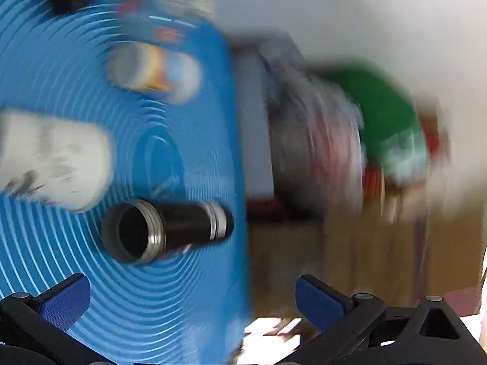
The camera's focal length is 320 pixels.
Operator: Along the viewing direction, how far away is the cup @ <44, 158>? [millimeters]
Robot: ~182 mm
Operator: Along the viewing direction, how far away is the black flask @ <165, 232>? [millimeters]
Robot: ~308 mm
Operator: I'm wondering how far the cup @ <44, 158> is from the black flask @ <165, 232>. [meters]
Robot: ~0.152 m
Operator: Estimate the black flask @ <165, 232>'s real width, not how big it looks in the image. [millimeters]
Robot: ~57 mm
